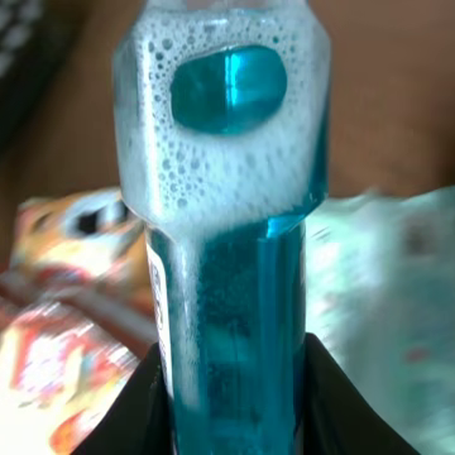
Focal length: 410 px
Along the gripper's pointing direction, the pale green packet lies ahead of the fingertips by 0.108m.
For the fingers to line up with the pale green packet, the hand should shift 0.084m to the right.
